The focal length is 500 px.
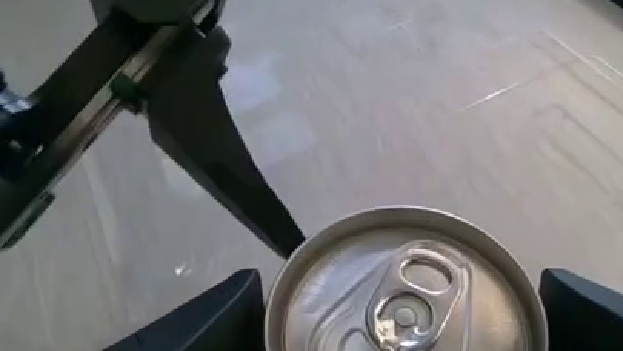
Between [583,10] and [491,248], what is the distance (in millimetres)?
299

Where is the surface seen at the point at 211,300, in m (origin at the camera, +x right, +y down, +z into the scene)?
(-0.017, 0.022, 0.090)

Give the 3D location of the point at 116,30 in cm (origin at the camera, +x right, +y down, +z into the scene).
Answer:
(-4.7, -3.5, 13.0)

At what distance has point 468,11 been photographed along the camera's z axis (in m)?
0.338

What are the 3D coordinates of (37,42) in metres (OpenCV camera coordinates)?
(-0.179, -0.087, 0.353)

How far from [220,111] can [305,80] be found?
17.4 centimetres

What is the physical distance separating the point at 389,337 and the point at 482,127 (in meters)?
0.208

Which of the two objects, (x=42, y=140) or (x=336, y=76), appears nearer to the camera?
(x=42, y=140)

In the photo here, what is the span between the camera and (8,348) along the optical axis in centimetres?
22.3

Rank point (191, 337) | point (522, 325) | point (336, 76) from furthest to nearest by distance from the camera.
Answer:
1. point (336, 76)
2. point (522, 325)
3. point (191, 337)

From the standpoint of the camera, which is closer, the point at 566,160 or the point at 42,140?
the point at 42,140

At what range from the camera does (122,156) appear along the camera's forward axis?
28.5 centimetres

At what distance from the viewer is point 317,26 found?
0.341m

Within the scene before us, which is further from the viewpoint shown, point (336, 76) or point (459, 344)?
point (336, 76)

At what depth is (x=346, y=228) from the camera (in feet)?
0.362

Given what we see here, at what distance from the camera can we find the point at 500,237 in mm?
232

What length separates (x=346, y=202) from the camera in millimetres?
253

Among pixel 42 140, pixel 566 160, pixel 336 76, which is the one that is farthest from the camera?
pixel 336 76

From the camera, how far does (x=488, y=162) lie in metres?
0.260

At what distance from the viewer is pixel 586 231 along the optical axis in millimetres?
230

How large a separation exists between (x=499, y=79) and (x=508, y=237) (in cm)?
11.1

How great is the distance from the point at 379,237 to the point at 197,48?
69 mm

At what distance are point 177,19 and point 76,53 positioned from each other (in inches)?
1.07
